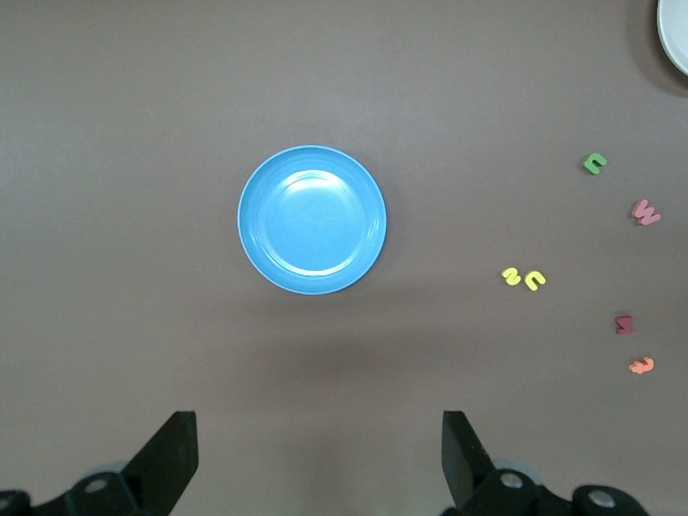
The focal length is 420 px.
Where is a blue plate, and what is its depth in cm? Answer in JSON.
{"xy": [312, 204], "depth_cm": 56.6}
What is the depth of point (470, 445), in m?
0.122
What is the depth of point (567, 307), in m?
0.585
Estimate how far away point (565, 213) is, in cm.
56.4
